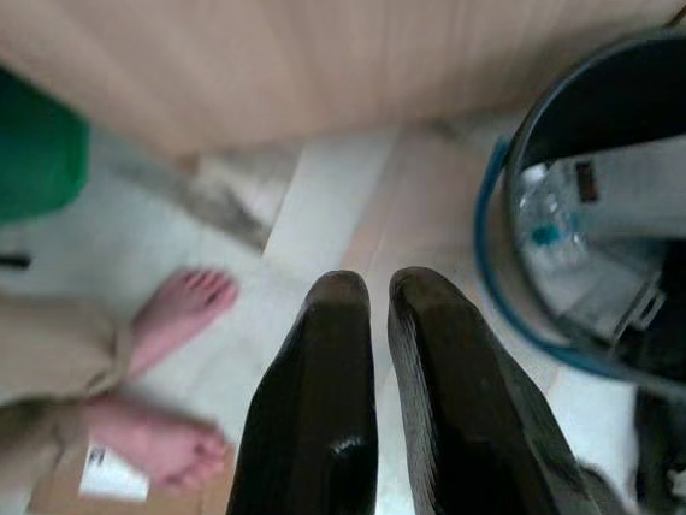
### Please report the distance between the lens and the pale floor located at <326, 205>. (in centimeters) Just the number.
68.7

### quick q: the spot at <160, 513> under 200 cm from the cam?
yes

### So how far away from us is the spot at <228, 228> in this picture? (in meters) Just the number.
0.701

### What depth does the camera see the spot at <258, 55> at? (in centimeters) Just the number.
40.4

